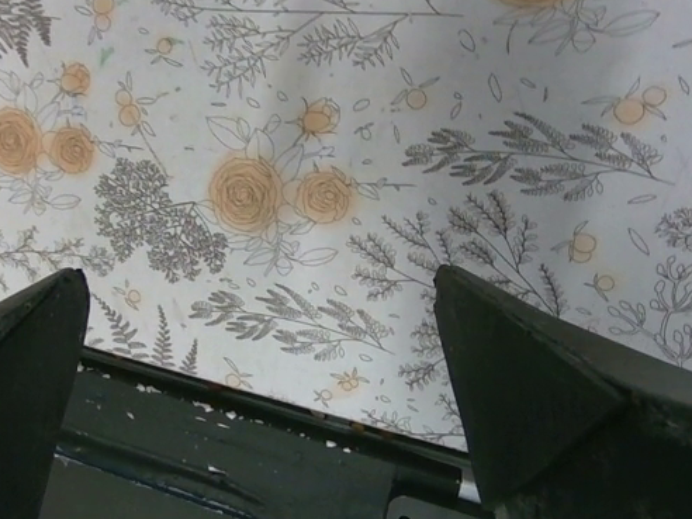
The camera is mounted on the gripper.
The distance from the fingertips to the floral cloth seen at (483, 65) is 178 mm.
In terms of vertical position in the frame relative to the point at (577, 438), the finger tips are further up.
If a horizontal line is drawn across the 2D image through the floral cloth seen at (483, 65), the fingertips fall below it.
